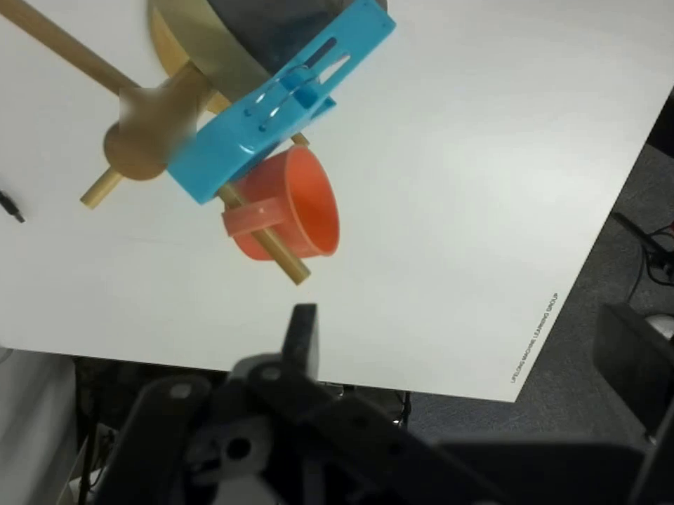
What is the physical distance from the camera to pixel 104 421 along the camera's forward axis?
1.155 meters

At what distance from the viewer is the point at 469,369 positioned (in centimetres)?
70.1

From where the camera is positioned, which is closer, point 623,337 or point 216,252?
point 623,337

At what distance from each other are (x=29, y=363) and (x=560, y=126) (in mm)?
1121

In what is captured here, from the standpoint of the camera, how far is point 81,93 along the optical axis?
0.498 meters

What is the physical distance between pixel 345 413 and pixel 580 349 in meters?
1.783

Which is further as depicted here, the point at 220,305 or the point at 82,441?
the point at 82,441

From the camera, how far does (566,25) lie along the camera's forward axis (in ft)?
1.617

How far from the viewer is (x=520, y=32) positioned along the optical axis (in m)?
0.494

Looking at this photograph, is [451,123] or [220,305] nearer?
[451,123]

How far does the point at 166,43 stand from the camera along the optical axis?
0.471 m

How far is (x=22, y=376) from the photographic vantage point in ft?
3.559

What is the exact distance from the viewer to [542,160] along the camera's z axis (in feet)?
1.826

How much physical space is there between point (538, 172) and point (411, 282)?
0.633ft

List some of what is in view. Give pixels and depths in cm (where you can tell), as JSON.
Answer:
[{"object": "peg", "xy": [282, 258]}, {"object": "blue clip", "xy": [265, 119], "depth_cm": 24.0}, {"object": "cup", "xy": [307, 203], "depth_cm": 26.7}]

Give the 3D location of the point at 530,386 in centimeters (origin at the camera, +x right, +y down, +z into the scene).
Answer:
(65.8, 45.5, 172.7)

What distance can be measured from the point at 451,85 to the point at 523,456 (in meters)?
0.478

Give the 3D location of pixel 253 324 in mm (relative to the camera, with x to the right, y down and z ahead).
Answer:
(-104, 90, 648)
